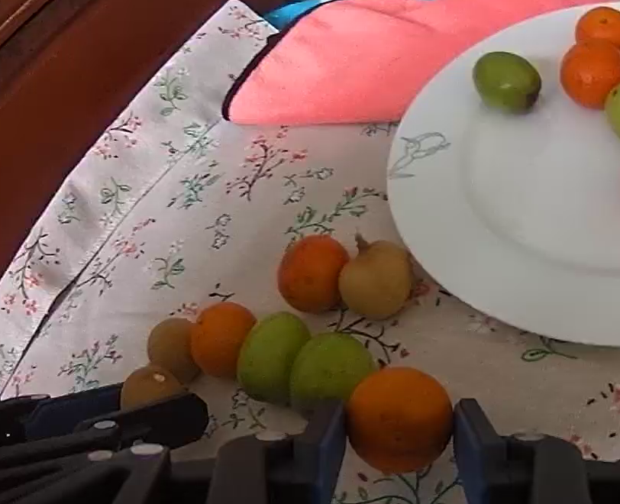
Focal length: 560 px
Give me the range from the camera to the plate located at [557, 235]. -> 198 mm
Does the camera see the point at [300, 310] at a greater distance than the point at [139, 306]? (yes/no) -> no
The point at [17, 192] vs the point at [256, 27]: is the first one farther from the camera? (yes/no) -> no
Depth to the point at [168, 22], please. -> 435 mm
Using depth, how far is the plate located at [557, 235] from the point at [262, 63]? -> 224 mm
